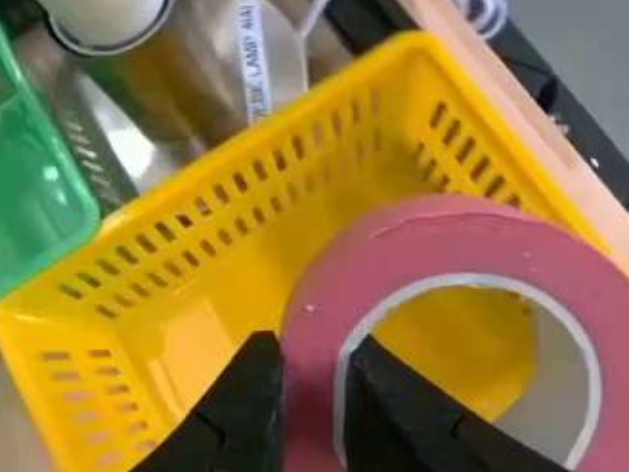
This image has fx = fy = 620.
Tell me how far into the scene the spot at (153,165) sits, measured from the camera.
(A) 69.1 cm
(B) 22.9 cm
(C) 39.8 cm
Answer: B
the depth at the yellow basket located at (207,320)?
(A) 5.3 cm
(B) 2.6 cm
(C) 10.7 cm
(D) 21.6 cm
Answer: D
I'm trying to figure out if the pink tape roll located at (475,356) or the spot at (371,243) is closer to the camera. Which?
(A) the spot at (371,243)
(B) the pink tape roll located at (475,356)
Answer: A
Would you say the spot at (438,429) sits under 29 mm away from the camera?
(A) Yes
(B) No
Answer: B
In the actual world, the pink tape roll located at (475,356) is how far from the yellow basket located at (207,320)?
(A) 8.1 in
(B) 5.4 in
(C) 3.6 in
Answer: C
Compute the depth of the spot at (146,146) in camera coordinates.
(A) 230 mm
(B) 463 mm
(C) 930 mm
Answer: A
